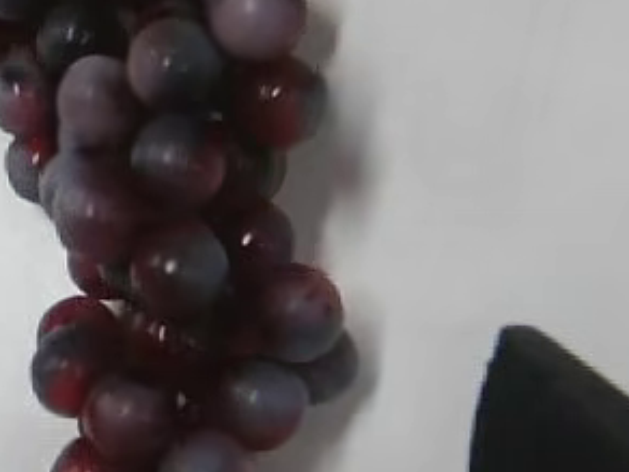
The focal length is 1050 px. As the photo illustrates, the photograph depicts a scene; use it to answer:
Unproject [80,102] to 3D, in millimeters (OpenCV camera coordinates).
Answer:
(-44, -26, 198)

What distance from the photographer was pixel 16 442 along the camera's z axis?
228 mm

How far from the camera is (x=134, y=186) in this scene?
19.6 centimetres

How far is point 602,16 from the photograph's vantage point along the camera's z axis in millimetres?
224

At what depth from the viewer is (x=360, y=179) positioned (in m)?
0.224

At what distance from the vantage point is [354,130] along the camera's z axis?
0.739 ft

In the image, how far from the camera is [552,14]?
0.737 feet

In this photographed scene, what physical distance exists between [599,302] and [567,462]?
0.122m

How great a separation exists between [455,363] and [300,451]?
3.7cm

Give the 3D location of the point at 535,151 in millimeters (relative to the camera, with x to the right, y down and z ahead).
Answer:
(44, -17, 222)

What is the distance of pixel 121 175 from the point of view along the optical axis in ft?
0.642

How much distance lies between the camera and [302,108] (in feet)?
0.674

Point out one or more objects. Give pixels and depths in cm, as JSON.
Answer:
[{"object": "grape", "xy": [158, 266], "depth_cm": 19.3}]

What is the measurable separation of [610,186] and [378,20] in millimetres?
58

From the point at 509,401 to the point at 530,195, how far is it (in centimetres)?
11.3
